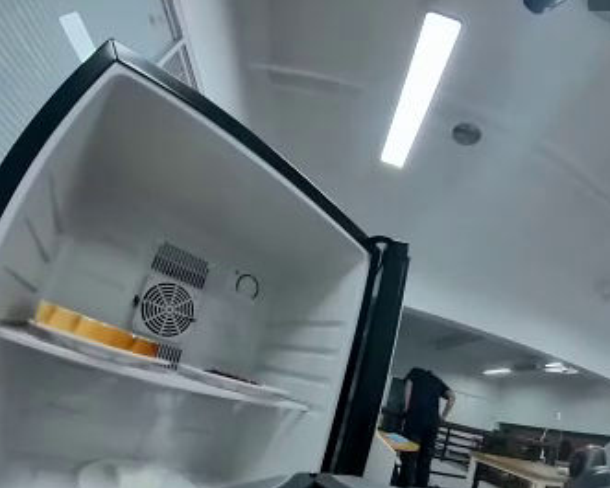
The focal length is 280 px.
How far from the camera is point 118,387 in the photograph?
31.6 cm

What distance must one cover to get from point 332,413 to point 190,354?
24.4cm

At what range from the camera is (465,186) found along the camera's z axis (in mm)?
2904

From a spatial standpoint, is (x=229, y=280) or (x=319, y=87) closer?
(x=229, y=280)

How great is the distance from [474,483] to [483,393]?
2.060 m

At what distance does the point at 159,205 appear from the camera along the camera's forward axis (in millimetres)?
403

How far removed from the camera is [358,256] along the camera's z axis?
0.409 metres

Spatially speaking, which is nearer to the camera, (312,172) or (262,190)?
(262,190)

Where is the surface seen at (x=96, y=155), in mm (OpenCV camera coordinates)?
(-235, -117, 296)

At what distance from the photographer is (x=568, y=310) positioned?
2775 millimetres

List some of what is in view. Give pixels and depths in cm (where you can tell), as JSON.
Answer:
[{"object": "bread plate", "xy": [98, 336]}, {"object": "pale round disc", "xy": [137, 485], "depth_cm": 23.9}]

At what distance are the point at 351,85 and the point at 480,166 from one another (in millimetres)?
1594

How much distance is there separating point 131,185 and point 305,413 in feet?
1.292

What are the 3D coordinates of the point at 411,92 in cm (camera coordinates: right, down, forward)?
(66.9, -101.8, 179.7)

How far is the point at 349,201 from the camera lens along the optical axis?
3.182 meters

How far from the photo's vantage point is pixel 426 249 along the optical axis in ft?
9.974

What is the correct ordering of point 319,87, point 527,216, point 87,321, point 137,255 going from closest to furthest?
point 87,321 → point 137,255 → point 319,87 → point 527,216

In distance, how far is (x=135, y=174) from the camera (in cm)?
34.1
